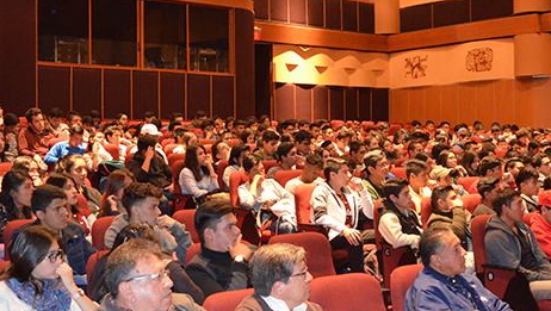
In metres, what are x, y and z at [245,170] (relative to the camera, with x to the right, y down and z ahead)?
(-0.27, 0.14, 6.99)

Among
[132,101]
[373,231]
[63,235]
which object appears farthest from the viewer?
[132,101]

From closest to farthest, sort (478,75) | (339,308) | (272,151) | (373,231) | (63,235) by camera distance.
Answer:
(339,308), (63,235), (373,231), (272,151), (478,75)

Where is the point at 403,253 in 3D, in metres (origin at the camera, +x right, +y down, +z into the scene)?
(0.85, 0.65, 5.07)

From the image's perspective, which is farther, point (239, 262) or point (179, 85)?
point (179, 85)

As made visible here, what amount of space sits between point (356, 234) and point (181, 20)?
28.0 ft

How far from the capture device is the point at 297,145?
7.70 meters

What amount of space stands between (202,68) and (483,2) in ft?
22.7

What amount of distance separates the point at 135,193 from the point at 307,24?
44.3 feet

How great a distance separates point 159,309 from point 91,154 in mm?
5528

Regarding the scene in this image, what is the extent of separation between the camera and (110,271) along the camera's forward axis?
7.94 ft

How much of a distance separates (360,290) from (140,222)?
1292 millimetres

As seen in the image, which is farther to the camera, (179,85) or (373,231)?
(179,85)

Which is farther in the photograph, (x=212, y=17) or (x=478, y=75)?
(x=478, y=75)

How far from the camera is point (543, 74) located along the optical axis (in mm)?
15712

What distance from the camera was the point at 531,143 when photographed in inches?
426

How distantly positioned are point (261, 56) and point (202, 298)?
13.7 meters

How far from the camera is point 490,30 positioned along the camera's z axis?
1651 cm

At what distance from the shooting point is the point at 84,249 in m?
4.13

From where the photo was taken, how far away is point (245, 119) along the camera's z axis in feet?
43.7

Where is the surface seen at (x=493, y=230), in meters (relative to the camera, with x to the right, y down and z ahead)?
(1.30, 0.45, 4.59)

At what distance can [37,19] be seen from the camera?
1137cm

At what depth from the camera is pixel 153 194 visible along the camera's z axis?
3962 millimetres
